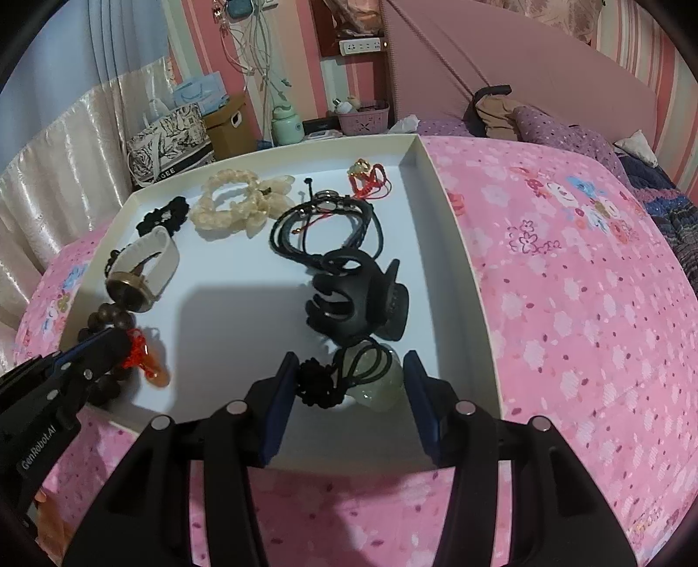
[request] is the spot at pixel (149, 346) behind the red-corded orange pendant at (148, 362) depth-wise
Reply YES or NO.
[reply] YES.
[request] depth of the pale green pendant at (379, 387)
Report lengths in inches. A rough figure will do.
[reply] 4
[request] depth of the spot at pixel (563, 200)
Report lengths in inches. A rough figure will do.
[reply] 7
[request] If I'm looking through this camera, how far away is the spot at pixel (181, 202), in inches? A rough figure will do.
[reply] 9
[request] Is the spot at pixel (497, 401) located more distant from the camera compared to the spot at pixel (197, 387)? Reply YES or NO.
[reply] NO.
